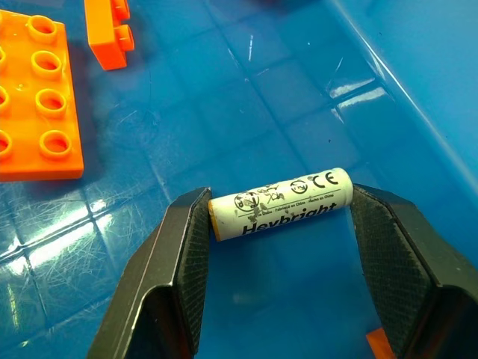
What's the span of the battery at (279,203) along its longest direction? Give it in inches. 1.9 in
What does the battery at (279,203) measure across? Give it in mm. 14 mm
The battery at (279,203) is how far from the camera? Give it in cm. 9.7 cm
